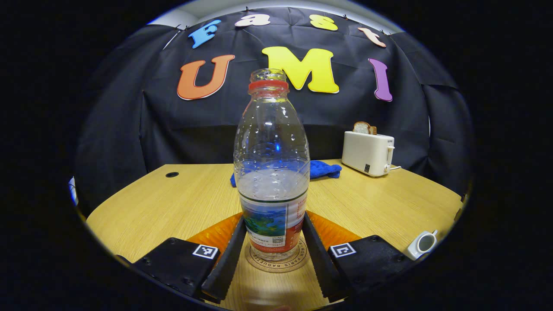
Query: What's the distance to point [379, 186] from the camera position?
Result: 30.1cm
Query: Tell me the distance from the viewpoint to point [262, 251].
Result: 11.1cm
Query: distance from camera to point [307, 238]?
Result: 10.2cm
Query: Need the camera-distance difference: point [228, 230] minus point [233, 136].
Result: -41.1cm
